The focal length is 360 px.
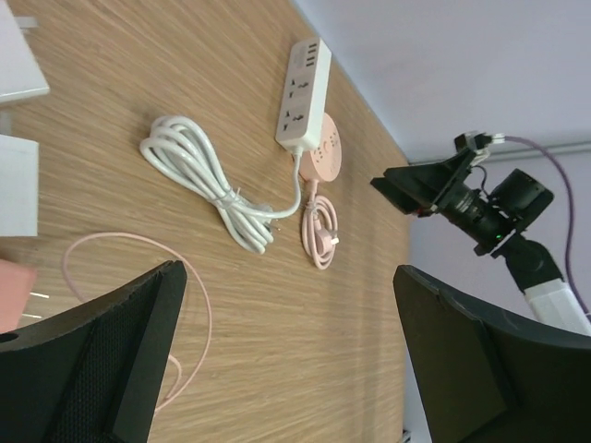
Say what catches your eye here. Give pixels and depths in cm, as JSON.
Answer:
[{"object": "socket", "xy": [320, 157], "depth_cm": 50.6}]

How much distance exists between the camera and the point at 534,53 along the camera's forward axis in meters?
0.58

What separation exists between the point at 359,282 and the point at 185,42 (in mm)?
496

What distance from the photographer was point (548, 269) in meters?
0.50

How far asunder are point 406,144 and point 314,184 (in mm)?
511

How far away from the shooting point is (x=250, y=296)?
0.41 meters

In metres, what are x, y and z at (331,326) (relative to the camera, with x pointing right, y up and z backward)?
(0.055, -0.163, -0.576)

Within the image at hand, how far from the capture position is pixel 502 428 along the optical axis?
7.6cm

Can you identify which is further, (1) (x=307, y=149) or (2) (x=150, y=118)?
(1) (x=307, y=149)

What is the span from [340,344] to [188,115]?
436mm

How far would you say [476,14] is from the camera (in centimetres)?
51.4

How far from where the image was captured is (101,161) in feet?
0.88

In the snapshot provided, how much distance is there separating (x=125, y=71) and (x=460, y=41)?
51.5 centimetres

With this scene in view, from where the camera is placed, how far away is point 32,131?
0.759 ft

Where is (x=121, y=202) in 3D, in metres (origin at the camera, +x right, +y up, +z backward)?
(-0.137, 0.016, -0.282)

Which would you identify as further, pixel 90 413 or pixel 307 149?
pixel 307 149

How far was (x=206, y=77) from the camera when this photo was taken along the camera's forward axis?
1.195 feet

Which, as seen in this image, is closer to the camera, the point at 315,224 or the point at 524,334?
the point at 524,334
